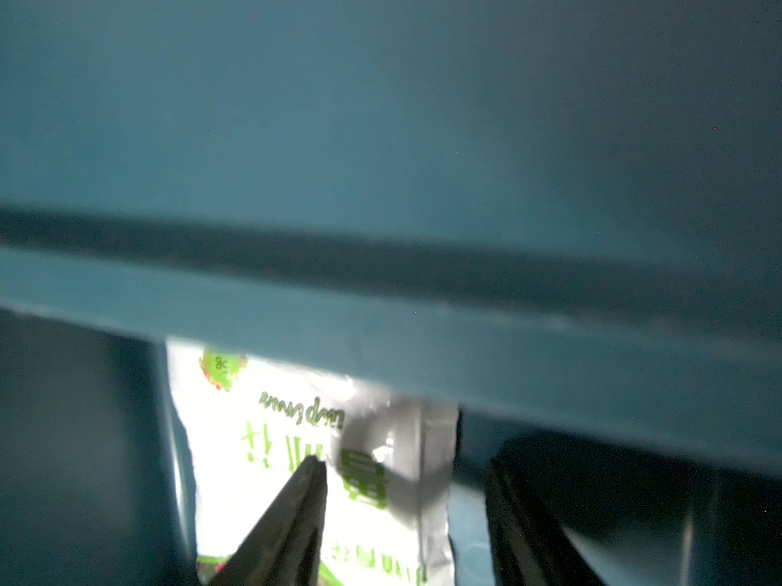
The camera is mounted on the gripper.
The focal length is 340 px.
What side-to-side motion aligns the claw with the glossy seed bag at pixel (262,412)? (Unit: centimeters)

Left 4.3 centimeters

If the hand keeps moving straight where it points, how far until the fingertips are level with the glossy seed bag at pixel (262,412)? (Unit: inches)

Roughly 0.6 inches

